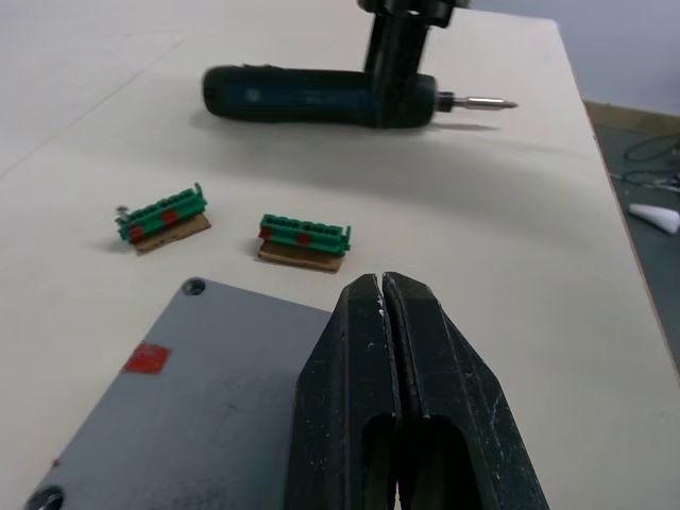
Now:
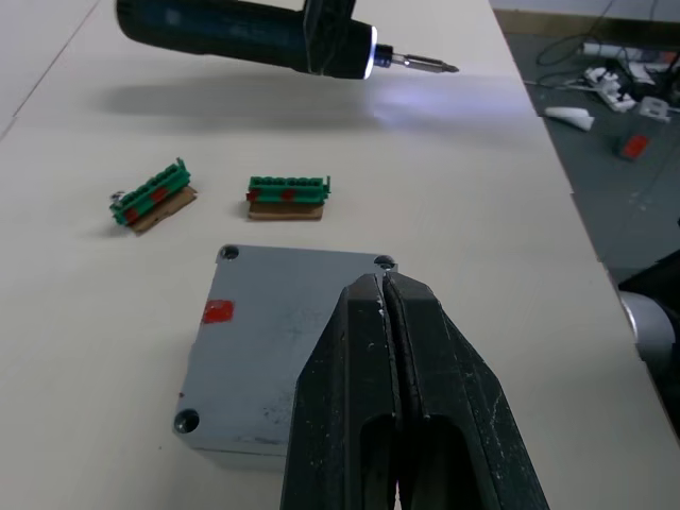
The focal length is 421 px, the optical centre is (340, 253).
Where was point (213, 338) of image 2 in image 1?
[137, 385]
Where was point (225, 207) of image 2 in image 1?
[237, 242]
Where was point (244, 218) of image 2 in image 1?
[254, 256]
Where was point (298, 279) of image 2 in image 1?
[262, 334]
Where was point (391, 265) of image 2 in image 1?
hidden
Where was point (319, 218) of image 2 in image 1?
[335, 270]
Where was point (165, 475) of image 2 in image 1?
out of view
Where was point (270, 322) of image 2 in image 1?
[210, 380]
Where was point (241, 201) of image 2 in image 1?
[255, 238]
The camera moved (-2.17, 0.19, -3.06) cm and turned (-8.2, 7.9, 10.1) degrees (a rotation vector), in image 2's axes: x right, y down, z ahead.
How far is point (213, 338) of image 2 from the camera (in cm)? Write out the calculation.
Match in image 1: (137, 385)
Lens distortion: small
Without the rotation = (137, 385) rotated by (8.2, -7.9, -10.1) degrees = (93, 368)
Parallax in x = 93 − 213 = -120 px
Pixels from centre = 93 − 340 = -247 px
Depth = (focal length × move right − pixels from centre × move ahead) / parallax = (421 × (-2.17) − (-247) × (-3.06)) / (-120) = (-913.57 − 755.82) / (-120) = -1669.39 / (-120) = 13.9 cm
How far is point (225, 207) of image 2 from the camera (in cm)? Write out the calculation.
Match in image 1: (237, 242)
Lens distortion: small
Without the rotation = (237, 242) rotated by (8.2, -7.9, -10.1) degrees = (166, 204)
Parallax in x = 166 − 225 = -59 px
Pixels from centre = 166 − 340 = -174 px
Depth = (focal length × move right − pixels from centre × move ahead) / parallax = (421 × (-2.17) − (-174) × (-3.06)) / (-59) = (-913.57 − 532.44) / (-59) = -1446.01 / (-59) = 24.5 cm
